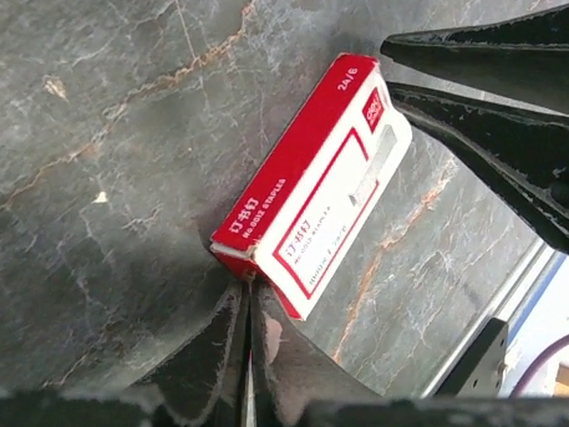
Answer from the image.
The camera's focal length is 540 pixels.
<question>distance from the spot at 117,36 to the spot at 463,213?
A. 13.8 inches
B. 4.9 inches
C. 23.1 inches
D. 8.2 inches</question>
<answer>D. 8.2 inches</answer>
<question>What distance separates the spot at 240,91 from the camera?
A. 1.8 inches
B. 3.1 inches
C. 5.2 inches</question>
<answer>C. 5.2 inches</answer>
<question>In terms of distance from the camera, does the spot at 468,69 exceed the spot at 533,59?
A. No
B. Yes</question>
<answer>B. Yes</answer>
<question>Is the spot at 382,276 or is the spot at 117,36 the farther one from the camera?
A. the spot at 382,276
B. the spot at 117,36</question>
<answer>A. the spot at 382,276</answer>
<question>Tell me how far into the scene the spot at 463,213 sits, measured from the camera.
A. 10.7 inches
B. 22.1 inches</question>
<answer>A. 10.7 inches</answer>
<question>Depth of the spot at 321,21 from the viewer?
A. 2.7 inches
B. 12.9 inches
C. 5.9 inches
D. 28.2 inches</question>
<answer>C. 5.9 inches</answer>
